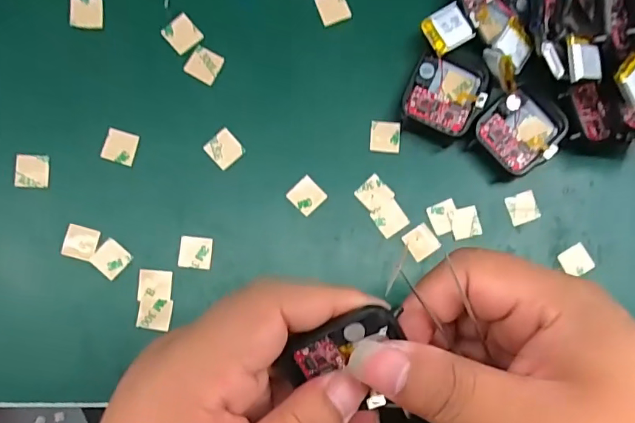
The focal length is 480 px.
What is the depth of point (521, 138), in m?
0.240
